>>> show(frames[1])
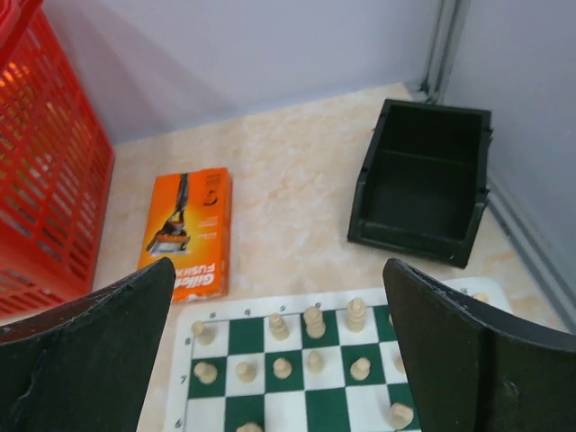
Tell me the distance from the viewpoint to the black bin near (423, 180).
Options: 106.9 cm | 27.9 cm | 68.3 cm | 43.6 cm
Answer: 43.6 cm
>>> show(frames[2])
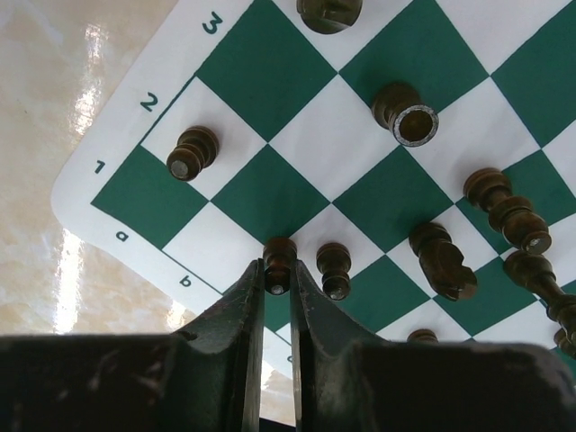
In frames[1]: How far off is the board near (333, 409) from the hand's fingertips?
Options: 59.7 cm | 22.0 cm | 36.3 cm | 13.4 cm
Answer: 22.0 cm
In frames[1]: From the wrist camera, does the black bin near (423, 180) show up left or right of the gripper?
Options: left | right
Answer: right
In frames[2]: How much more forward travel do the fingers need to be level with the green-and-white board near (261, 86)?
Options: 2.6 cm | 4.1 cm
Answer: 4.1 cm
